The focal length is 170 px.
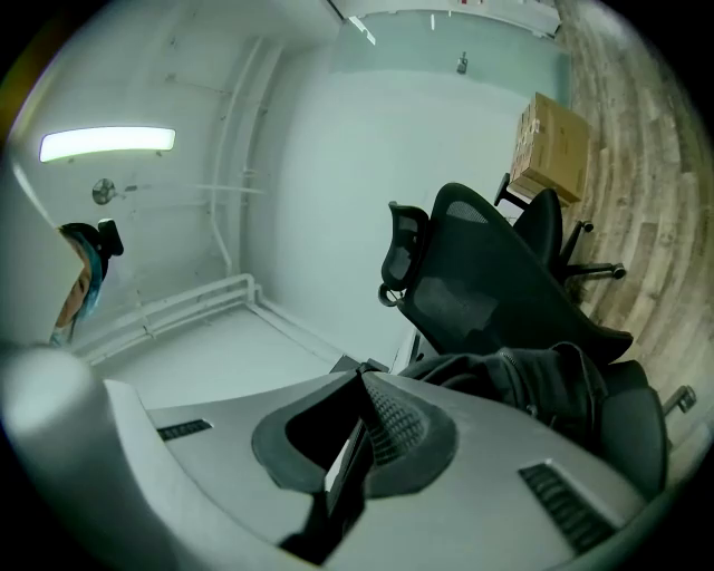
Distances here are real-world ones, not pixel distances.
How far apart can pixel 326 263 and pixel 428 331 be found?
55.14 inches

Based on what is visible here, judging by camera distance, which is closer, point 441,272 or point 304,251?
point 441,272

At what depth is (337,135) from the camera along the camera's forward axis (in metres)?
1.40

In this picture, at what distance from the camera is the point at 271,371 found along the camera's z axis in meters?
1.42

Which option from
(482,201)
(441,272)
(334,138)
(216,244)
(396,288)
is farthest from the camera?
(216,244)

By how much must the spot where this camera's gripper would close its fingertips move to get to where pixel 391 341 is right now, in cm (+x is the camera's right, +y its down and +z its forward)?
(32.8, 50.9, 158.8)

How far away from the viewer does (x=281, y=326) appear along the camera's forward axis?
194.3cm

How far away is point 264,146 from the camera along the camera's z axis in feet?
5.87

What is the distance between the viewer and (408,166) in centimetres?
126.1

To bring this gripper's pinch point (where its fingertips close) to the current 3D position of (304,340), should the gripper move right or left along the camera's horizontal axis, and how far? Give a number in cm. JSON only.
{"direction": "left", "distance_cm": 63.6}

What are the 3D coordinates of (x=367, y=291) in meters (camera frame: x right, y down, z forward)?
(0.075, 0.038, 1.683)

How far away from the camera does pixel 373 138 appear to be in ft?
4.23

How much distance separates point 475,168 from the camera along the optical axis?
1055 millimetres

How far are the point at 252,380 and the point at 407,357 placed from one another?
136.6cm

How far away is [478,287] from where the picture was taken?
0.40 meters

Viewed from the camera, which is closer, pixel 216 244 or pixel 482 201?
pixel 482 201

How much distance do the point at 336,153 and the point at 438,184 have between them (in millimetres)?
1075

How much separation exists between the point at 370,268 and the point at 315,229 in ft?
2.52

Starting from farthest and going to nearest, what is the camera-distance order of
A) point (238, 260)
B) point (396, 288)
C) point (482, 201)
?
1. point (238, 260)
2. point (396, 288)
3. point (482, 201)

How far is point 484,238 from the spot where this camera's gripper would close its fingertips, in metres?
0.40

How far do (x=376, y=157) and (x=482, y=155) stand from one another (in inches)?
36.65

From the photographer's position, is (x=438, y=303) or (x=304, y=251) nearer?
(x=438, y=303)

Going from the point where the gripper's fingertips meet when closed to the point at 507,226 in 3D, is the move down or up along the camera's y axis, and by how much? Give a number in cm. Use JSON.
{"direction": "up", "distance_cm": 17.9}

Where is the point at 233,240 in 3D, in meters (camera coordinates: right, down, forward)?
(-1.862, -0.702, 2.102)

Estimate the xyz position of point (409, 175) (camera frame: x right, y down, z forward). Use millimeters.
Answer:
(434, -979, 1281)

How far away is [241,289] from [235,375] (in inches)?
45.75

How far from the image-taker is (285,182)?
1.79 m
